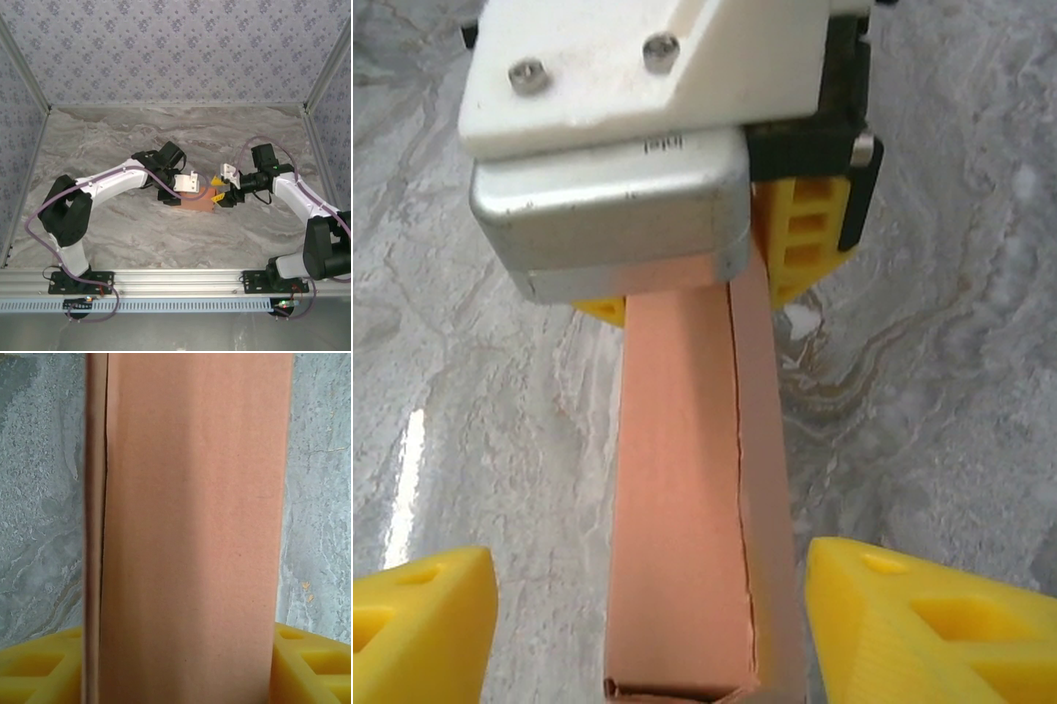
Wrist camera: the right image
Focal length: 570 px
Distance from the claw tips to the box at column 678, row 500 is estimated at 38 mm.
